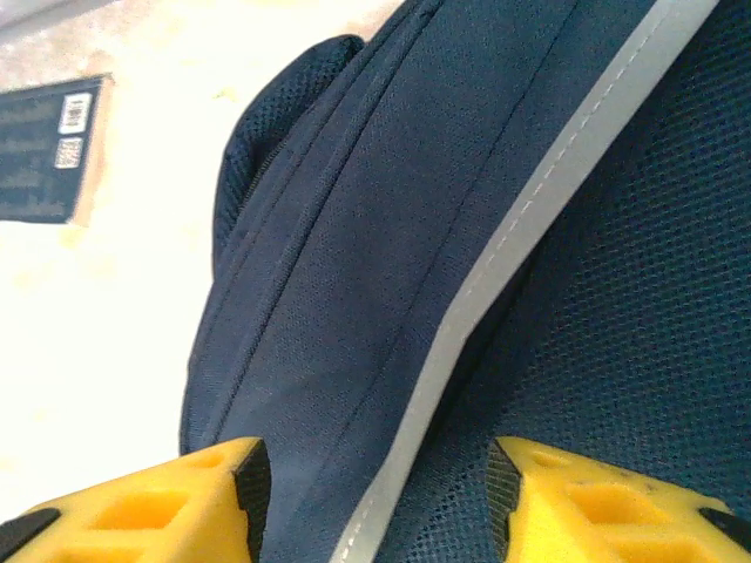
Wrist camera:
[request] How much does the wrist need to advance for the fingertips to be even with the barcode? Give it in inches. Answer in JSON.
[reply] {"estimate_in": 13.4}
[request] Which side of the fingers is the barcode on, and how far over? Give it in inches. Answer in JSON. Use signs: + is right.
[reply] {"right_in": -9.9}
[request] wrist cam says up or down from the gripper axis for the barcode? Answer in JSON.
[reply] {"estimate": "up"}
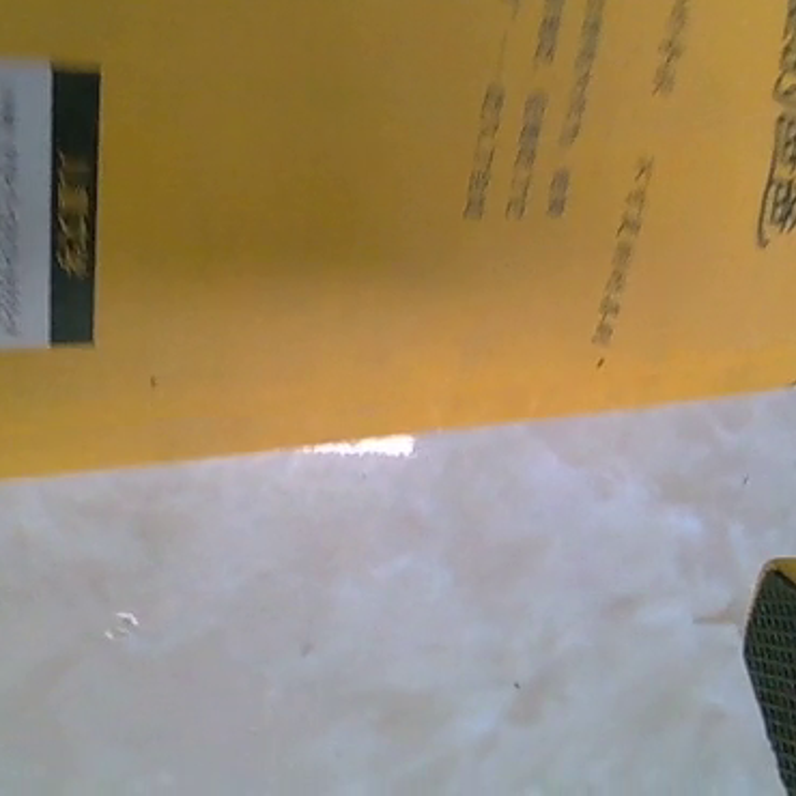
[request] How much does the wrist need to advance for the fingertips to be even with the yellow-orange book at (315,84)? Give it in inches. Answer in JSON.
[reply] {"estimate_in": 1.5}
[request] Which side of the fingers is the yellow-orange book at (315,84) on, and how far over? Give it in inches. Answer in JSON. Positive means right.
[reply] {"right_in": -0.2}
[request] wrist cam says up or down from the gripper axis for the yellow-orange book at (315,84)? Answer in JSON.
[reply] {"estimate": "up"}
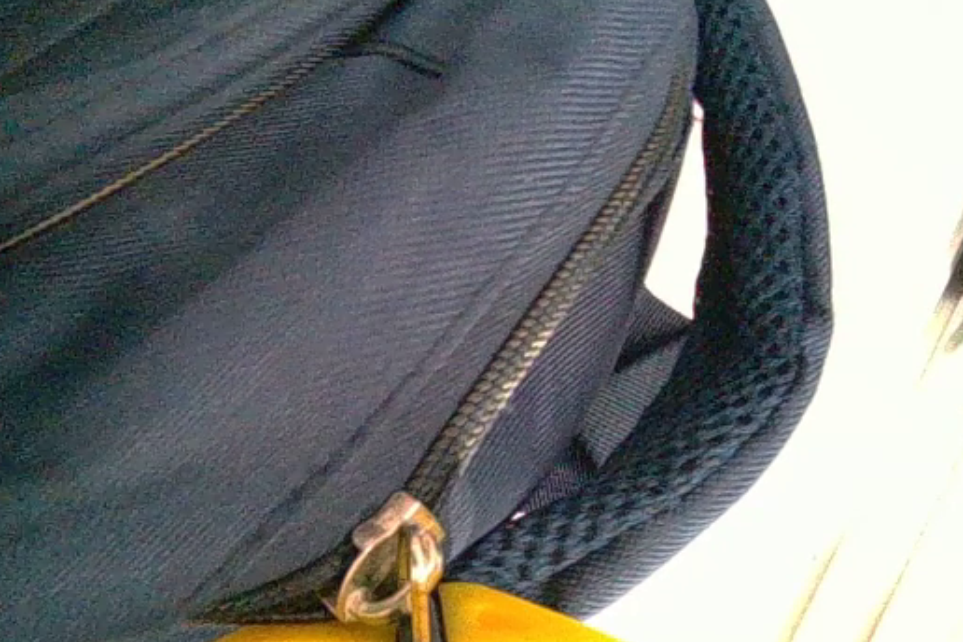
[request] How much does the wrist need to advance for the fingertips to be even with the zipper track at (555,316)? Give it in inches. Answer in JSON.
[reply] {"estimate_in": 0.5}
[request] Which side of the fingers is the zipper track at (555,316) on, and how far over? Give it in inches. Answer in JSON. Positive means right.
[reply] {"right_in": 0.6}
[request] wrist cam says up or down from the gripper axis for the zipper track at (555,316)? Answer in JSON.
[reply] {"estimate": "up"}
